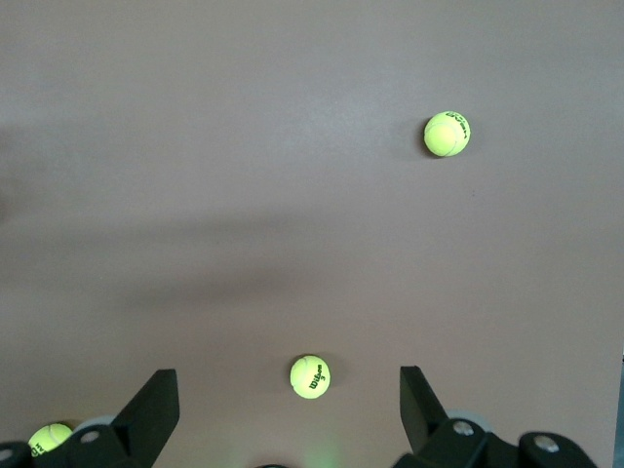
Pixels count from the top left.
In this photo, of pixel [277, 51] and pixel [402, 340], the one closer to the camera is pixel [277, 51].
Looking through the camera, pixel [279, 303] is about 65.1 centimeters away.
In camera coordinates, pixel [471, 51] has a depth of 58.3 centimeters.
